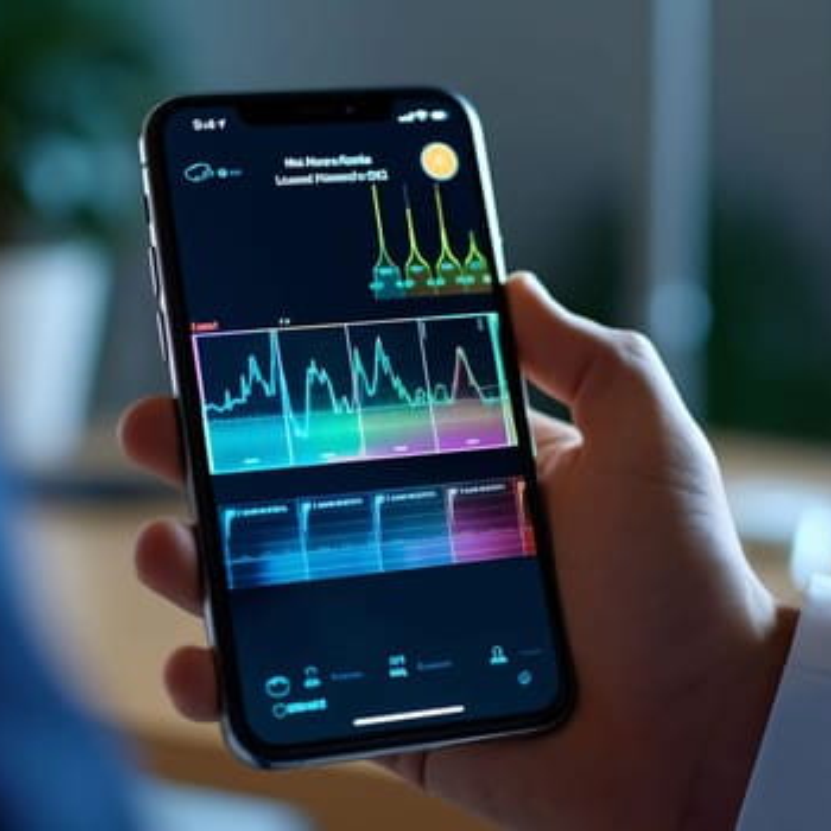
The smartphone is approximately 0.073 meters in width.
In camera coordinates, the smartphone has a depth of 0.680 meters.
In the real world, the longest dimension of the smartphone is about 0.144 meters.
